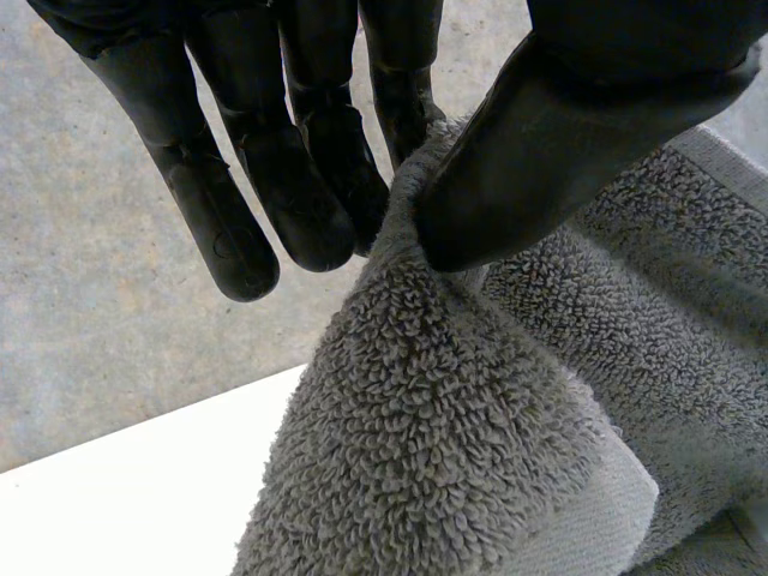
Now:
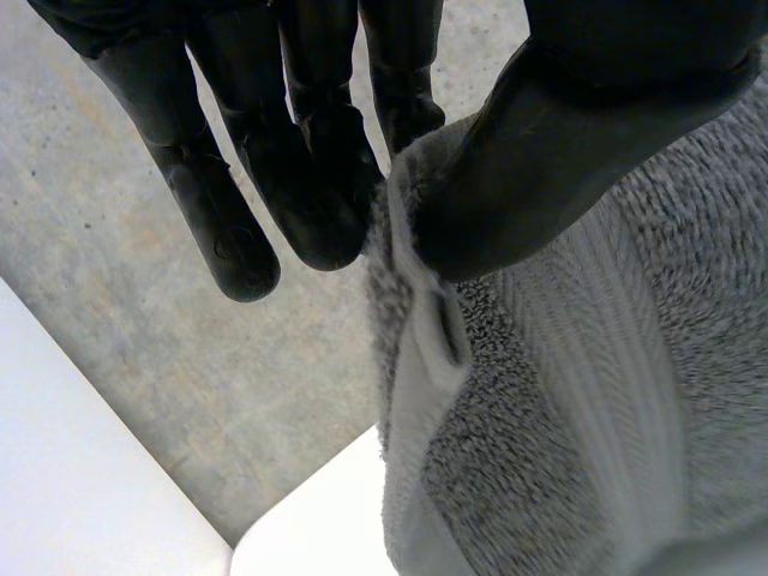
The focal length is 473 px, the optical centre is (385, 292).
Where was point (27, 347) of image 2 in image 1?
out of view
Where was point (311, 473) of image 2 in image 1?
[75, 444]
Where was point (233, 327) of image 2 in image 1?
[37, 232]
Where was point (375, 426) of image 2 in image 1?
[178, 411]
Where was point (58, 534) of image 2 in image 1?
out of view
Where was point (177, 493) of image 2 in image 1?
out of view
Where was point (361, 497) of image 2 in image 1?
[110, 496]
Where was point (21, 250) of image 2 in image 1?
out of view
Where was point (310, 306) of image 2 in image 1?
[151, 245]
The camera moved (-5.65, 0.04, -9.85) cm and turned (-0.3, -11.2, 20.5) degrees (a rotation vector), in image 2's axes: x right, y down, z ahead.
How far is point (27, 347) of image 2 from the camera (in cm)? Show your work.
In image 1: out of view, so can't triangulate
Estimated depth: about 56.3 cm
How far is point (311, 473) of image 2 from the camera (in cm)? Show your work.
In image 1: (75, 444)
Lens distortion: small
Corrected for the turn = (75, 444) rotated by (0.3, 11.2, -20.5) degrees = (255, 503)
Disparity in x = 255 - 311 = -56 px
Pixels from centre = 255 - 385 = -130 px
Depth = (focal length * move right - pixels from centre * move ahead) / disparity = (473 * (-5.65) - (-130) * (-9.85)) / (-56) = (-2672.45 - 1280.5) / (-56) = -3952.95 / (-56) = 70.6 cm
